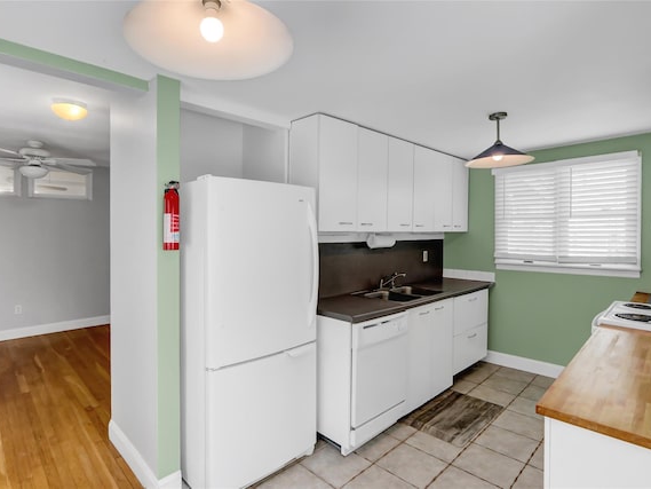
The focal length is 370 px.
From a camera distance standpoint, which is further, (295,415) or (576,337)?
(576,337)

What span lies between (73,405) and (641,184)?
17.1 feet

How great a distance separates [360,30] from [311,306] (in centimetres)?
156

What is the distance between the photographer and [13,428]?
274cm

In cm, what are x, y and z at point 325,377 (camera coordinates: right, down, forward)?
(0, 92, 258)

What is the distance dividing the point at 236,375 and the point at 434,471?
1.39 metres

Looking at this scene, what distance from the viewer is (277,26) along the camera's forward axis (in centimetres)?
100

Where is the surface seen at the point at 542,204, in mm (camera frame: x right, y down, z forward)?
(2190, -404, 3801)

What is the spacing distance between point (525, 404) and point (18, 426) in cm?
406

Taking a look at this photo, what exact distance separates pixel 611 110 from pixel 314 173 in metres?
2.14

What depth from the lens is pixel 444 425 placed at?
112 inches

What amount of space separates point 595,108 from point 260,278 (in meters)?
2.57

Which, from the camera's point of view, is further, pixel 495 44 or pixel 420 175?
pixel 420 175

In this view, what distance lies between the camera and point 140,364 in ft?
7.24

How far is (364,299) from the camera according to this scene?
3.09m

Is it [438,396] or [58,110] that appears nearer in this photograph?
[58,110]

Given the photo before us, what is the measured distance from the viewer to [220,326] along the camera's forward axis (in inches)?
77.0

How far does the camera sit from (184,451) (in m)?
2.18

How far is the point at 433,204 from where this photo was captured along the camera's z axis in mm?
3851

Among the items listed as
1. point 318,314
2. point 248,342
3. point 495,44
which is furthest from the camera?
point 318,314

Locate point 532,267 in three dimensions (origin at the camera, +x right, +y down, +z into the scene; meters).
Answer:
(2.13, 0.24, 3.88)

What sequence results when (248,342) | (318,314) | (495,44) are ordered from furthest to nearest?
(318,314) → (248,342) → (495,44)

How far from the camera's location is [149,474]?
210 cm
